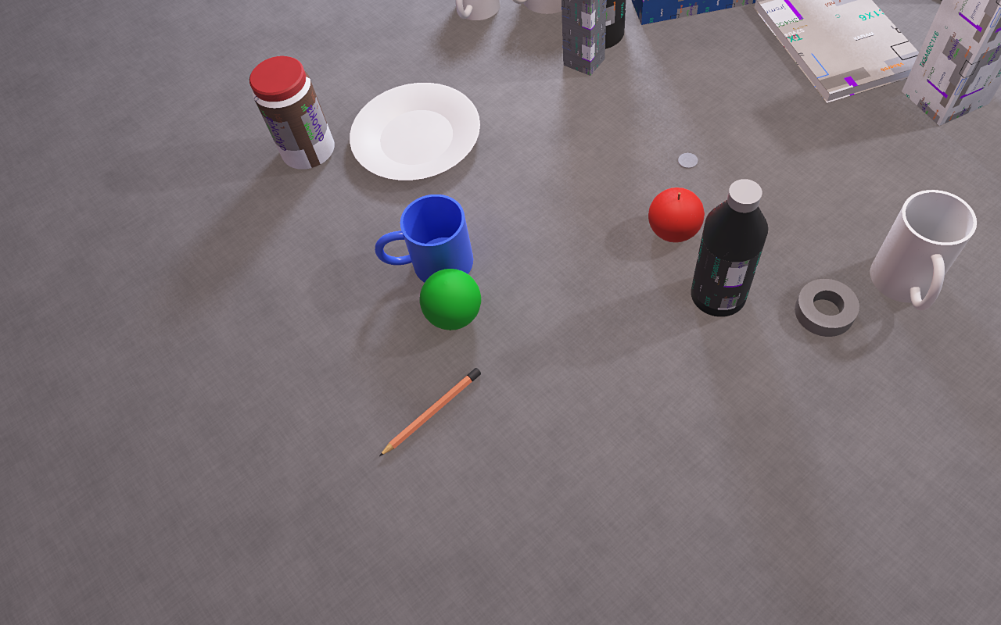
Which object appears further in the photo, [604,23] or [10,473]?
[604,23]

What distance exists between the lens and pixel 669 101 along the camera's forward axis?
1064mm

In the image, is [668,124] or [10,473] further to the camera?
[668,124]

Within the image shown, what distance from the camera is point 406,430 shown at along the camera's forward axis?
84.4cm

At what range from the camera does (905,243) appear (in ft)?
2.669

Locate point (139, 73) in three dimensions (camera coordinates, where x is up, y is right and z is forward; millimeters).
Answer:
(355, -534, 1190)

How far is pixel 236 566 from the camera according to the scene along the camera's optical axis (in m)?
0.795

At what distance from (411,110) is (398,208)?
6.54 inches

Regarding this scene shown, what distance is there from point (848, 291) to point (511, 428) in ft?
1.291

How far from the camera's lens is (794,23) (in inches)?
43.14

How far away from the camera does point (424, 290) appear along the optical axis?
0.876 meters

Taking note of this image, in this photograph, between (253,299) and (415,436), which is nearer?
(415,436)

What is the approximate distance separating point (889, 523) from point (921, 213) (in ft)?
1.071

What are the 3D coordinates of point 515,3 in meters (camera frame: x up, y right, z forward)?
(0.460, 0.023, 1.194)

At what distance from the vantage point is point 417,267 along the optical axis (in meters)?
0.927

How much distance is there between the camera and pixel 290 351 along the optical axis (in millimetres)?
917

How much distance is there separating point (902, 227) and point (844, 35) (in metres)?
0.393
